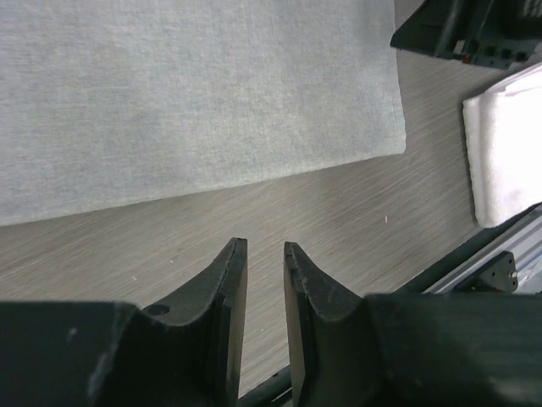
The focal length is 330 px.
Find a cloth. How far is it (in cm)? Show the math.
Position in the image: (503, 127)
Edges: (502, 80), (502, 222)
Apparent size = 222 - 80 = 142 px
Actual size: about 18.5 cm
Distance from the camera = focal length * actual size / apparent size = 330 * 18.5 / 142 = 43.0 cm
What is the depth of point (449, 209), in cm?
44.3
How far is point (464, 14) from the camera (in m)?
0.25
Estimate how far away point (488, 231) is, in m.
0.48
